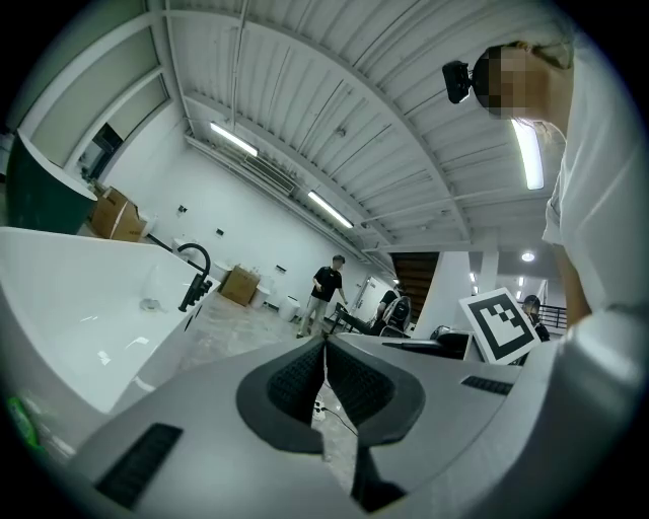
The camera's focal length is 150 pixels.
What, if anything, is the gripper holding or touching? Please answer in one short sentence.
The gripper does not appear to be holding anything.
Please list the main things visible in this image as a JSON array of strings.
["gripper", "white bathtub", "black faucet", "dark green tub-like object", "cardboard boxes", "people", "black-and-white marker board", "ceiling lights", "corrugated ceiling", "white wall", "floor"]
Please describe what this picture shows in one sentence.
A wide-angle view from a gripper shows a bright room with a white corrugated ceiling, a white bathtub with a black faucet on the left, cardboard boxes along the wall, and several people, one of them close to the camera on the right.
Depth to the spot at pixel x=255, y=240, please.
3.56m
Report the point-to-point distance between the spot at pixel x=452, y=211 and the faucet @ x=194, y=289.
2.67m
